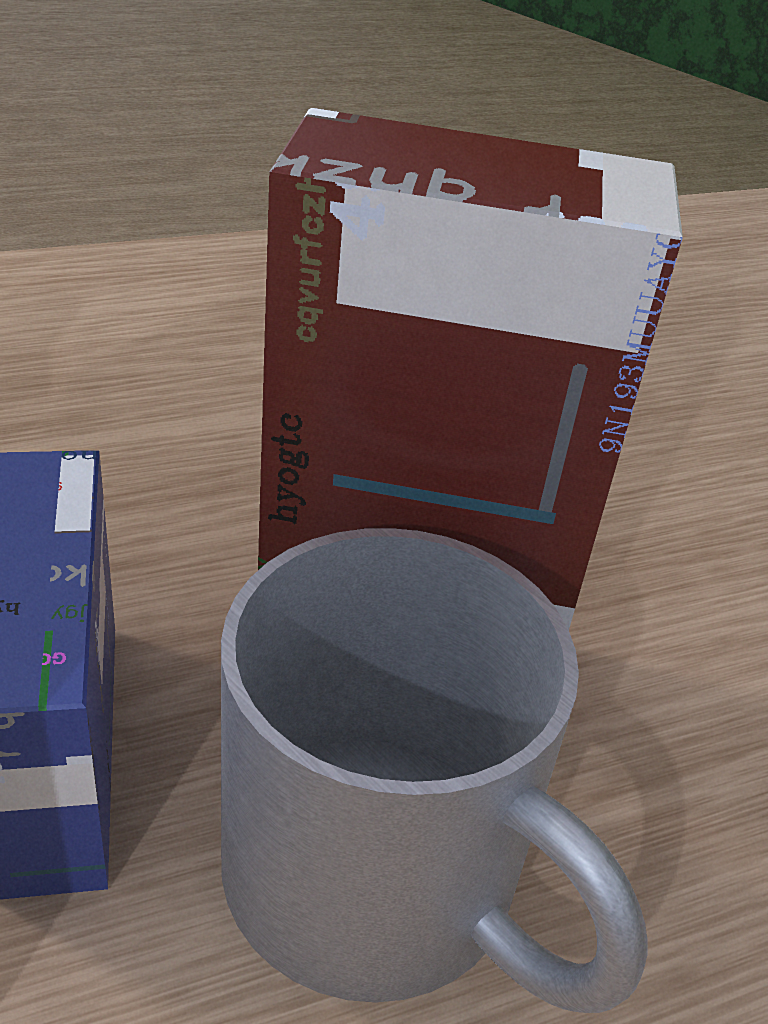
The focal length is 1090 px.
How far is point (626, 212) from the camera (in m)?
0.232
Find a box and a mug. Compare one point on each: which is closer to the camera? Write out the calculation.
Box: pixel (456, 337), depth ≈ 25.0 cm
Mug: pixel (410, 705), depth ≈ 30.4 cm
Comparison: 25.0 < 30.4
Answer: box
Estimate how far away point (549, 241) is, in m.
0.232
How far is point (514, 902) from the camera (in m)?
0.285
